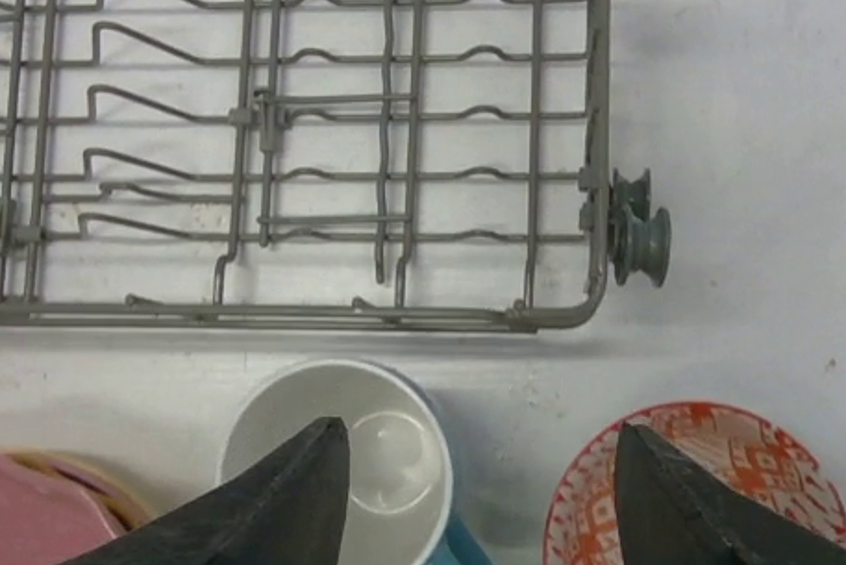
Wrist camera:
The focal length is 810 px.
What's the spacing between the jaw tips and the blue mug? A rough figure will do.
6 inches
